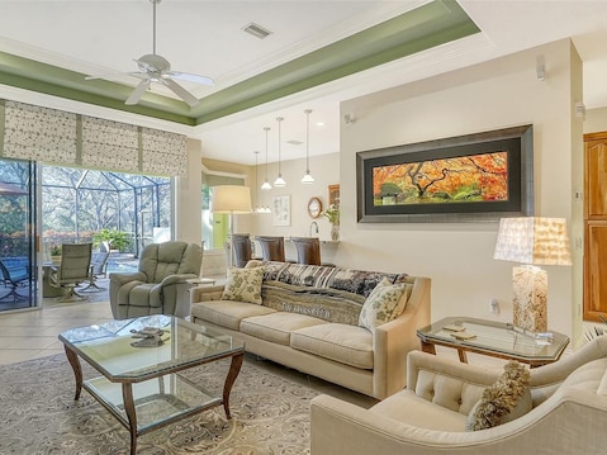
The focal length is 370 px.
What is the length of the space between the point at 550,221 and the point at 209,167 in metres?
7.42

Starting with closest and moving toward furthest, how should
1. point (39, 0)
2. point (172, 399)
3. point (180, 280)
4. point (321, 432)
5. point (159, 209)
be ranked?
point (321, 432) < point (172, 399) < point (39, 0) < point (180, 280) < point (159, 209)

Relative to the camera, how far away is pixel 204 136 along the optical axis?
662cm

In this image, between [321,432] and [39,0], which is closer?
[321,432]

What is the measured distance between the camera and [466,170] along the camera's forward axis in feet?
13.1

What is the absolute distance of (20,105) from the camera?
4.57 m

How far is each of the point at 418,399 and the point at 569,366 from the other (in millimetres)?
598

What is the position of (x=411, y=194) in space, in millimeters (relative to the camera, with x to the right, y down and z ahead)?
(1199, -372, 4355)

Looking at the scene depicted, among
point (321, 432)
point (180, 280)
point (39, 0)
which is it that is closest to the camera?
point (321, 432)

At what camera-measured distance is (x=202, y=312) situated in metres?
3.60

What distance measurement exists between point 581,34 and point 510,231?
6.84 ft

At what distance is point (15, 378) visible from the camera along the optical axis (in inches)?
109

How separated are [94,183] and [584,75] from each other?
827cm

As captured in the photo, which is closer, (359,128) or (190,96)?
(190,96)

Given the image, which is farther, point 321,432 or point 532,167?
point 532,167

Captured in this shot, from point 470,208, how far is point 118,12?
3.96m

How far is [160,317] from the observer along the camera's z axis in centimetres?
315

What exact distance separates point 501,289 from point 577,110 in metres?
1.76

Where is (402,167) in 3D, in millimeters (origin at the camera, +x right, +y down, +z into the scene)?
(1115, -683, 4411)

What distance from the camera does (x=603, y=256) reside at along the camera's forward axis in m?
5.00

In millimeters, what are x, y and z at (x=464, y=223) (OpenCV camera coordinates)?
(1634, -39, 4006)

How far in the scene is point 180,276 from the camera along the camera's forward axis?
4.25 meters

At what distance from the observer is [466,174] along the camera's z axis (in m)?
4.00
